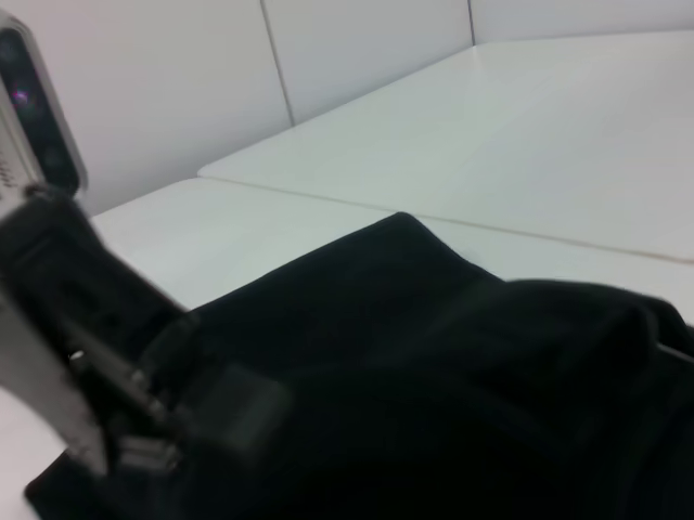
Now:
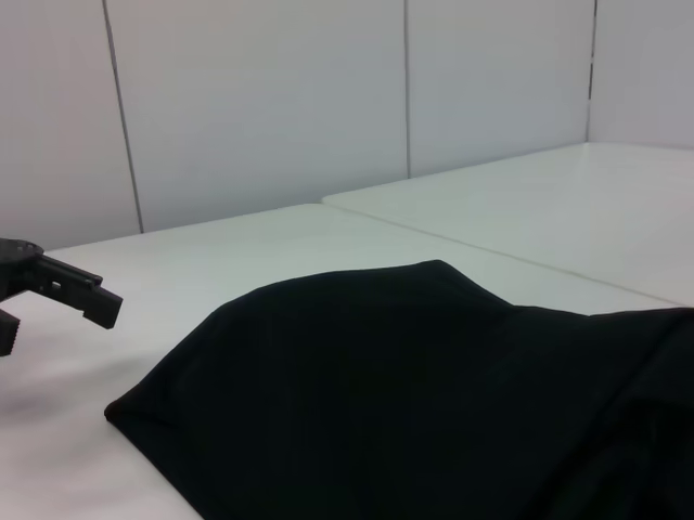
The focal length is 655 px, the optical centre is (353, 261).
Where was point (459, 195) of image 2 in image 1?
[343, 139]
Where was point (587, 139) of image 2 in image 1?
[474, 42]
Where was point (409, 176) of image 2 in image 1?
[292, 123]
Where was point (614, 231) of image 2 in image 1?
[498, 157]
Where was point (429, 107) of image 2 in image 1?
[298, 44]
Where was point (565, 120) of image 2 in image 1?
[447, 28]
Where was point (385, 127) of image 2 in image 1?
[254, 75]
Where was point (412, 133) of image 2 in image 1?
[286, 76]
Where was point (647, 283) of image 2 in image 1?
[530, 219]
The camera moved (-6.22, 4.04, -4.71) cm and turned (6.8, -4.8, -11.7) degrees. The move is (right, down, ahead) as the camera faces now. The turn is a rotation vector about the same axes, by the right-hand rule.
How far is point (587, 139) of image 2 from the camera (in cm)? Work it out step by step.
In image 1: (474, 42)
Lens distortion: small
With the camera's turn undone = (474, 42) rotated by (-6.8, 4.8, 11.7) degrees = (561, 155)
Parallax in x = 561 - 587 = -26 px
Pixels from centre = 561 - 353 = 208 px
Depth = (focal length * move right - pixels from centre * move ahead) / parallax = (655 * (-6.22) - 208 * (-4.71)) / (-26) = (-4074.1 - (-979.68)) / (-26) = -3094.42 / (-26) = 119.0 cm
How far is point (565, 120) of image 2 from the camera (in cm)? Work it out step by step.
In image 1: (447, 28)
Lens distortion: small
With the camera's turn undone = (447, 28) rotated by (-6.8, 4.8, 11.7) degrees = (537, 137)
Parallax in x = 537 - 565 = -28 px
Pixels from centre = 537 - 353 = 184 px
Depth = (focal length * move right - pixels from centre * move ahead) / parallax = (655 * (-6.22) - 184 * (-4.71)) / (-28) = (-4074.1 - (-866.64)) / (-28) = -3207.46 / (-28) = 114.6 cm
